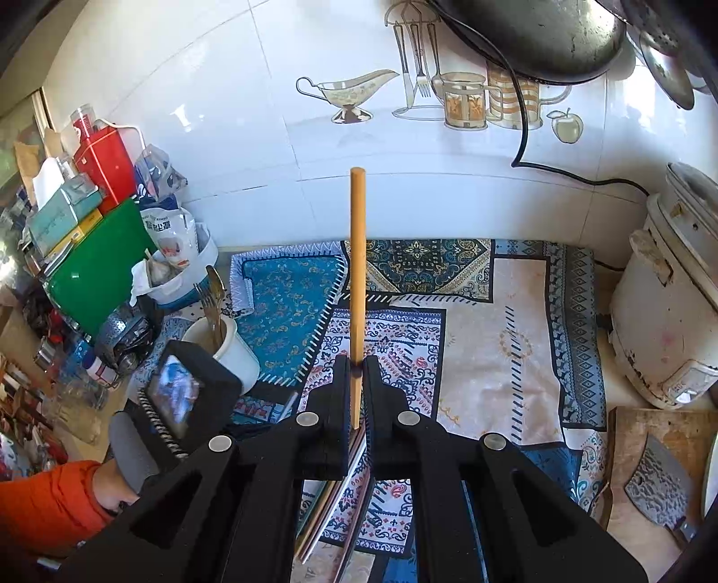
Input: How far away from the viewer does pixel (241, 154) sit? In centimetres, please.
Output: 38.1
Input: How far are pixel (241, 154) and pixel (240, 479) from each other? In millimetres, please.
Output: 452
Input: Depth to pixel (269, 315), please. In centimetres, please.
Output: 45.3
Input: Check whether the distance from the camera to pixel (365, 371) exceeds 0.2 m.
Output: No
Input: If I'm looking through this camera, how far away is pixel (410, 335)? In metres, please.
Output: 0.371
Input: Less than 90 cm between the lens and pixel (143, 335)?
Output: Yes
